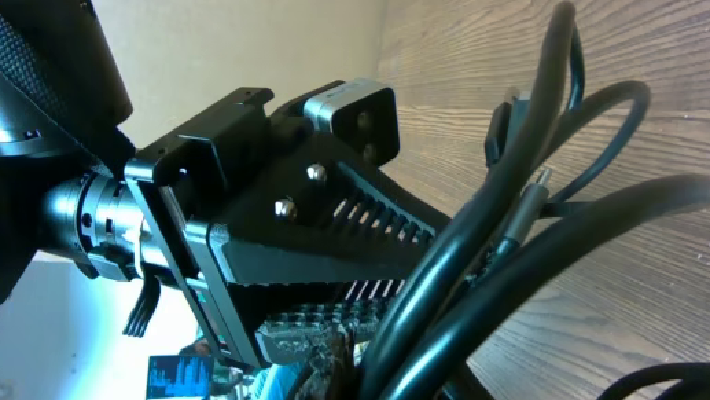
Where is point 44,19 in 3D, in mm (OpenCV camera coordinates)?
(-108, -63, 156)

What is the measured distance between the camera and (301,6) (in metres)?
0.869

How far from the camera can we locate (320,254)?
13.3 cm

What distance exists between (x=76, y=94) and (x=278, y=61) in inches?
29.50

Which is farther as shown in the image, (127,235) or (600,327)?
(600,327)

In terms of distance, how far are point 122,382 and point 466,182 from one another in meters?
3.813

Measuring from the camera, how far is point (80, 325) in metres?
3.395

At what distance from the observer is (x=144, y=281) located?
0.172m

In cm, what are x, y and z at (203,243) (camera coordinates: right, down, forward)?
(-4.5, 1.3, 13.7)

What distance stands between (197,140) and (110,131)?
0.206 feet

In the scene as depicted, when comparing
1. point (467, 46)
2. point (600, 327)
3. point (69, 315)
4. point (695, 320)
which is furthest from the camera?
point (69, 315)

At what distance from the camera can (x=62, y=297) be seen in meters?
3.343

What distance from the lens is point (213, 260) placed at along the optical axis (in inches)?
5.49

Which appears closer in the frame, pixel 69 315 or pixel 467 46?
pixel 467 46

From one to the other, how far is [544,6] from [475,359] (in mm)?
386

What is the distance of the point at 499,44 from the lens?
1.671ft

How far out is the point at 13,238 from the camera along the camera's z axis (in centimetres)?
19.6

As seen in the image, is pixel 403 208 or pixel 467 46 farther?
pixel 467 46

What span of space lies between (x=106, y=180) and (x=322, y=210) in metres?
0.094

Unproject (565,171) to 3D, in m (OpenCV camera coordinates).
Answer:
(0.192, -0.026, 0.397)

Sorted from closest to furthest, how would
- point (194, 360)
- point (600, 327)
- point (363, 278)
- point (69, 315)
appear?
point (363, 278)
point (600, 327)
point (194, 360)
point (69, 315)

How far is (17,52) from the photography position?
0.152m

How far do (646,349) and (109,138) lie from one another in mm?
357
